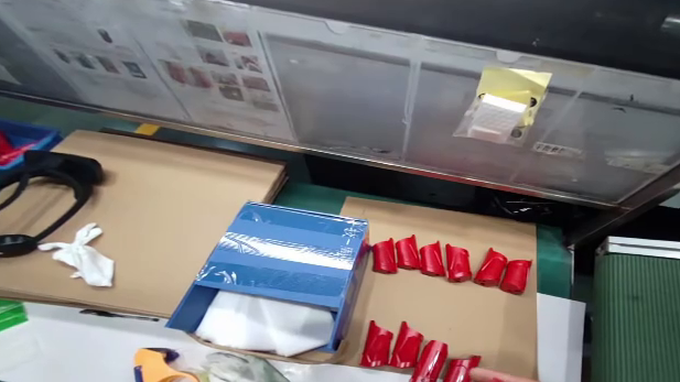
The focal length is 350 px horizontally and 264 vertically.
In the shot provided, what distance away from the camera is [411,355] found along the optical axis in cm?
59.0

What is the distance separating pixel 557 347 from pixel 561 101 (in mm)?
614

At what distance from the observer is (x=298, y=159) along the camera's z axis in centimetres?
137.3

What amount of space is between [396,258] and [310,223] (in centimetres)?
22.6

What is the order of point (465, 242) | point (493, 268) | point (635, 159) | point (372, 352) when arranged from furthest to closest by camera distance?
point (465, 242), point (493, 268), point (372, 352), point (635, 159)

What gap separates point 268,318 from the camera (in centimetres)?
63.2

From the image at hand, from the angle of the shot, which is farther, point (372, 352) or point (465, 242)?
point (465, 242)

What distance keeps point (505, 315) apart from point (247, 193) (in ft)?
2.131

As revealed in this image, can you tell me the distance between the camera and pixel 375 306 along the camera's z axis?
2.214 feet

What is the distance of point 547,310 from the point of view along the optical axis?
0.652 metres

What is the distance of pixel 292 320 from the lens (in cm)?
64.1

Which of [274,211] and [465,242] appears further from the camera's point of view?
[465,242]

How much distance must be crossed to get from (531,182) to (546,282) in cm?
31.9

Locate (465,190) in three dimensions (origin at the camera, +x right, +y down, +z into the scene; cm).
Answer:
(54.3, -1.1, 147.3)

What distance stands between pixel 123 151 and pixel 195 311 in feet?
1.854

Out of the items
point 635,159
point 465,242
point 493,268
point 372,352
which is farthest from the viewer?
point 465,242

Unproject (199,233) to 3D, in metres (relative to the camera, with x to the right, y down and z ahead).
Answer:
(-0.280, 0.118, 0.760)

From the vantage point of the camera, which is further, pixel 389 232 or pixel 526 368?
pixel 389 232

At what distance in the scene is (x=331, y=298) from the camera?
0.548 m

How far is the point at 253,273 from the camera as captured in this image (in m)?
0.591

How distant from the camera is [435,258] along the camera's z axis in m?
0.733

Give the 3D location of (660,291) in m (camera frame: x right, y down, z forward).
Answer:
(0.511, 0.204, 0.457)

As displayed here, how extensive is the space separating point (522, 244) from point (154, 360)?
31.13 inches
